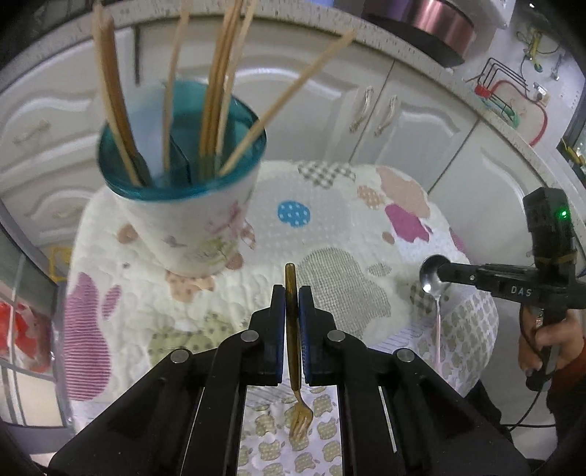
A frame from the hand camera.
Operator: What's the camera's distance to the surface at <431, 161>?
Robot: 0.593 m.
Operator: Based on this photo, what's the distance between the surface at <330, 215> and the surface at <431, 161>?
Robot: 0.557 m.
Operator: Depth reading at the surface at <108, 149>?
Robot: 0.106 m.
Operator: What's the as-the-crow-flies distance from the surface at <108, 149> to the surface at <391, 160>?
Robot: 0.612 m.
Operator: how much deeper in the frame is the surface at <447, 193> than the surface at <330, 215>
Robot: 0.380 m.
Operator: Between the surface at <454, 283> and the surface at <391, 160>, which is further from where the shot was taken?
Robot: The surface at <391, 160>.
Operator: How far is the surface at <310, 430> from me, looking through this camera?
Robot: 0.135 m.
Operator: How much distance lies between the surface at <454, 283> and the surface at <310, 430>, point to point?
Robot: 0.279 m.
